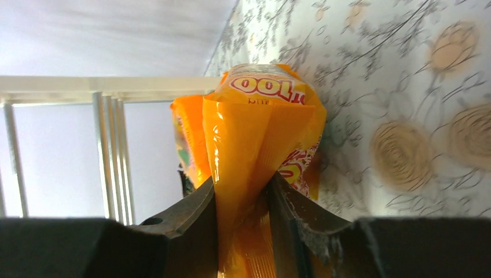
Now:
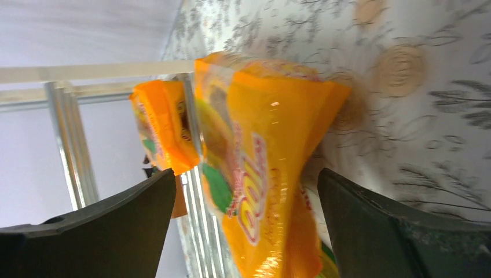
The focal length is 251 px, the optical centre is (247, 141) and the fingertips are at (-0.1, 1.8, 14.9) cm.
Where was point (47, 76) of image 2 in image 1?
[96, 85]
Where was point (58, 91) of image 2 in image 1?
[105, 98]
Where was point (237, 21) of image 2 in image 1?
[285, 43]
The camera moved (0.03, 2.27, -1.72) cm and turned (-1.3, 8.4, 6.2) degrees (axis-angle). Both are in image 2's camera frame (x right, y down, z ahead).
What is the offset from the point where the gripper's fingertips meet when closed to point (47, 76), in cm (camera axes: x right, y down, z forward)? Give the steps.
Match in image 1: (96, 85)
Lens distortion: small, but the point shifts too little to triangulate reliably
Estimated depth ≈ 26.4 cm
Right of the camera ≈ -21.4 cm
Down from the camera ≈ -7.0 cm
From the fingertips = (right, down, depth) - fingertips = (-21.4, -7.0, 26.4) - (-0.1, 1.8, 14.9) = (-21.3, -8.8, 11.5) cm
Between the fingers? no
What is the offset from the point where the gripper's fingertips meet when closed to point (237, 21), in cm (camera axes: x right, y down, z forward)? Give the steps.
Match in image 1: (285, 43)
Lens distortion: small
Corrected for the turn = (285, 43) rotated by (1.3, -8.4, -6.2) degrees = (237, 36)
Shift in y = 36 - 21 = 15 px
Pixels from centre = 36 - 141 = -105 px
Depth = (focal length × move down - pixels from centre × move ahead) / shift = (251 × 2.27 - (-105) × (-1.72)) / 15 = (569.77 - 180.6) / 15 = 389.17 / 15 = 25.9 cm
Right of the camera = (x - centre x) × depth / focal length = (237 - 247) × 25.9 / 251 = -1.0 cm
Down from the camera = (y - centre y) × depth / focal length = (21 - 141) × 25.9 / 251 = -12.4 cm
From the fingertips = (right, down, depth) - fingertips = (-1.0, -12.4, 25.9) - (-0.1, 1.8, 14.9) = (-0.9, -14.2, 11.0) cm
Between the fingers? no
